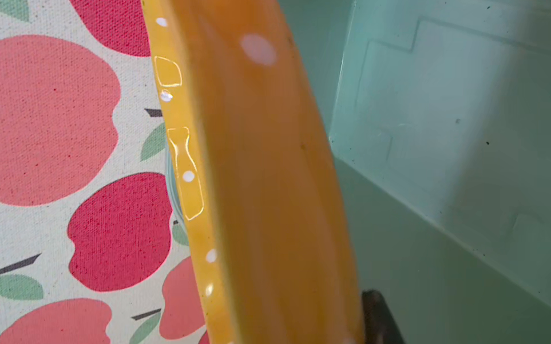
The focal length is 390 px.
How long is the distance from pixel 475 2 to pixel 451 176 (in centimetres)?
14.4

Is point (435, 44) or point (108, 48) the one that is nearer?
point (435, 44)

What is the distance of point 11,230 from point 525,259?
0.52m

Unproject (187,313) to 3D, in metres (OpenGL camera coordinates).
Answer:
(-0.144, -0.219, -0.749)

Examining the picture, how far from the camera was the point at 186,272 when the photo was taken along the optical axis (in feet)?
2.25

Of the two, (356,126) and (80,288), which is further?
(80,288)

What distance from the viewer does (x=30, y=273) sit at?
0.53 metres

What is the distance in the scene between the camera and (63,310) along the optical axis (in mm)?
595

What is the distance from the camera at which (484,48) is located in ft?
0.94

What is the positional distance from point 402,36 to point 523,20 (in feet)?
0.36

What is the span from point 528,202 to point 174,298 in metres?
0.57

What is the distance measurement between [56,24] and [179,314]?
0.51m

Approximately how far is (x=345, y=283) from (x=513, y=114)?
280 mm

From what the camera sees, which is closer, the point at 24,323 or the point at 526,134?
the point at 526,134

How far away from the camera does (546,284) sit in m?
0.30

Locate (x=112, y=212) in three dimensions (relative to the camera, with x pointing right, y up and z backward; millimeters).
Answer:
(-204, -41, -543)

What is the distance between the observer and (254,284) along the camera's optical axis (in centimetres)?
6.7

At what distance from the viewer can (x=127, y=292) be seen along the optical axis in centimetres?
64.1

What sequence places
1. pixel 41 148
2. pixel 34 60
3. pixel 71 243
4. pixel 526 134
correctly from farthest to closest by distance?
1. pixel 71 243
2. pixel 41 148
3. pixel 34 60
4. pixel 526 134

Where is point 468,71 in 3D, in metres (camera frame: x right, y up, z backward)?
(0.165, 0.080, -0.302)

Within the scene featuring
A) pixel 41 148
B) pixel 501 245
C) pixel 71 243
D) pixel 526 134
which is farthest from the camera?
pixel 71 243

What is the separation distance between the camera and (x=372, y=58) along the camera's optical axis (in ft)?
1.24

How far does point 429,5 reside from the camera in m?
0.32
